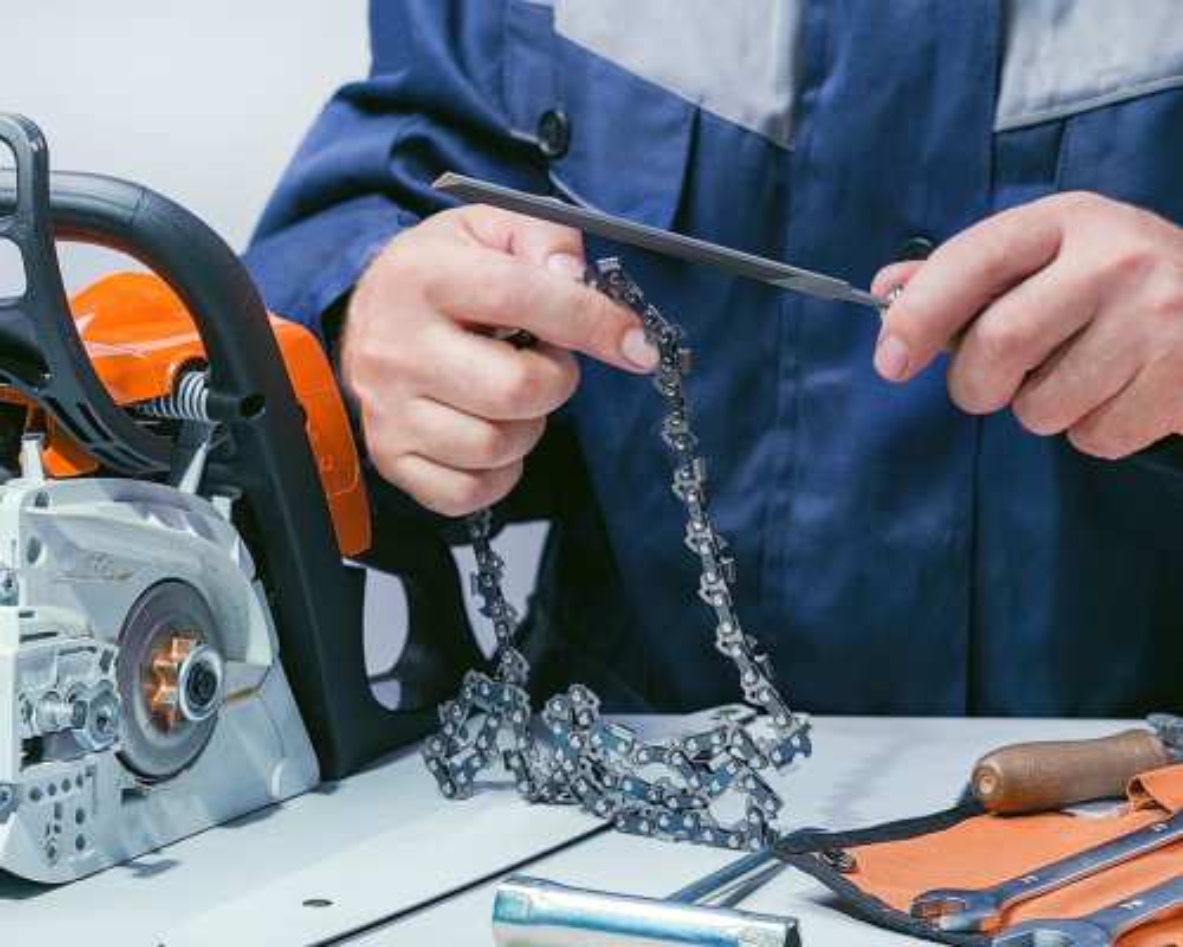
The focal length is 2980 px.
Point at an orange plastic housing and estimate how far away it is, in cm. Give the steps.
Location: (171, 346)
Edges: (72, 308), (360, 469)
Size in the image = √((360 - 72)² + (469 - 308)²) = 330 px
Real size ≈ 12.7 cm
Distance = focal length · real size / size in the image = 2980 · 12.7 / 330 = 114.7 cm
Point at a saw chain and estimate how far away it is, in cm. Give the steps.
Location: (576, 723)
Edges: (618, 263), (623, 827)
Size in the image = √((623 - 618)² + (827 - 263)²) = 564 px
Real size ≈ 21.2 cm
Distance = focal length · real size / size in the image = 2980 · 21.2 / 564 = 112.0 cm
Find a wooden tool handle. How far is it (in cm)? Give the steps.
Location: (1063, 770)
Edges: (973, 789), (1165, 751)
Size in the image = √((1165 - 973)² + (789 - 751)²) = 196 px
Real size ≈ 7.1 cm
Distance = focal length · real size / size in the image = 2980 · 7.1 / 196 = 107.9 cm
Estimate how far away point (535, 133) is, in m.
1.35
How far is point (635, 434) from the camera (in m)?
1.33
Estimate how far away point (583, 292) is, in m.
1.12
